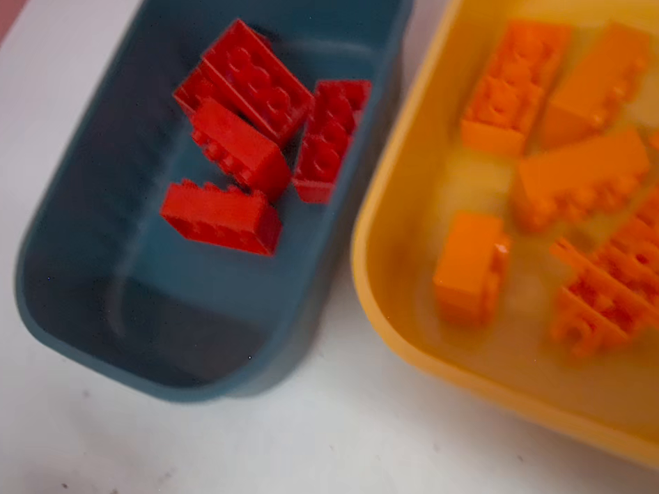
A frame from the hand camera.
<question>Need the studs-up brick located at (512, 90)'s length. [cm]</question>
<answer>7.0 cm.</answer>
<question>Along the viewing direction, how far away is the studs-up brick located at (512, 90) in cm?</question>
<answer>23.4 cm.</answer>
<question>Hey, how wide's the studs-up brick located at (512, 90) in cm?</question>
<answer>3.5 cm.</answer>
